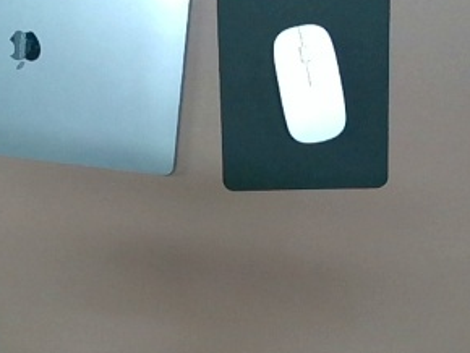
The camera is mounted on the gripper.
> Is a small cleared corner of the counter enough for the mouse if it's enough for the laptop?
yes
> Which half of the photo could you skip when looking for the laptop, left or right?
right
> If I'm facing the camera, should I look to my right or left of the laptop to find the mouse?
left
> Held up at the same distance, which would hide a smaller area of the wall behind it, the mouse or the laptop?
the mouse
